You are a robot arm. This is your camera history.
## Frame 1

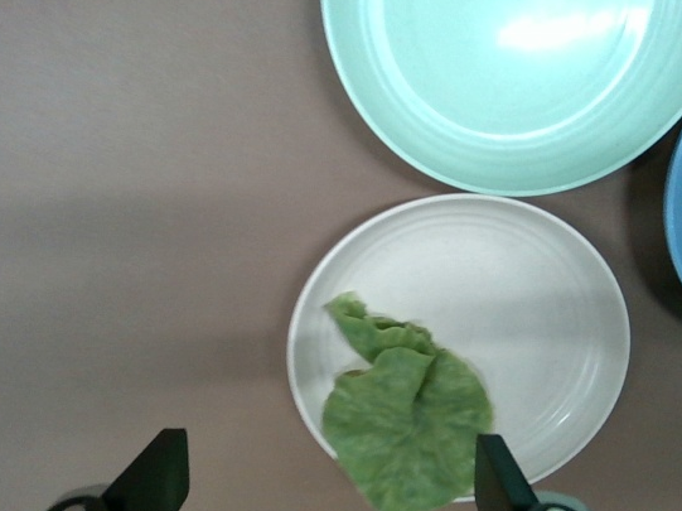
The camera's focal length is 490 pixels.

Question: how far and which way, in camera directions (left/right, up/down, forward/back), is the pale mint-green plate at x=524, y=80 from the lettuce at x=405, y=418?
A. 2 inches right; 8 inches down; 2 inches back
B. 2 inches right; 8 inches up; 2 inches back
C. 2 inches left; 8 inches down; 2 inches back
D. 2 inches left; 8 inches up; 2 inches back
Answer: B. 2 inches right; 8 inches up; 2 inches back

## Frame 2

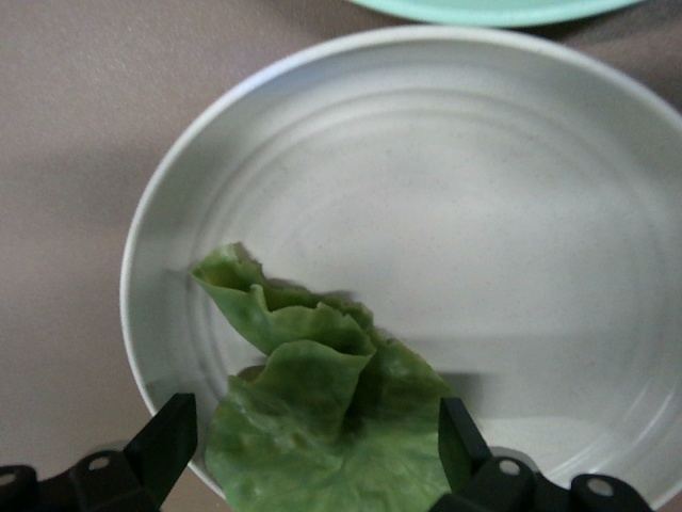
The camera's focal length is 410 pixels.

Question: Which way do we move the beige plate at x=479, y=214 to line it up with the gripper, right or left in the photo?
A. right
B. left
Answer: B. left

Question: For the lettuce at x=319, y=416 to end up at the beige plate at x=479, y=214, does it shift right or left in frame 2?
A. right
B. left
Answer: A. right

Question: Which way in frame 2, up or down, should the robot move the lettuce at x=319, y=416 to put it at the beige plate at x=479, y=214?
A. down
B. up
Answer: B. up

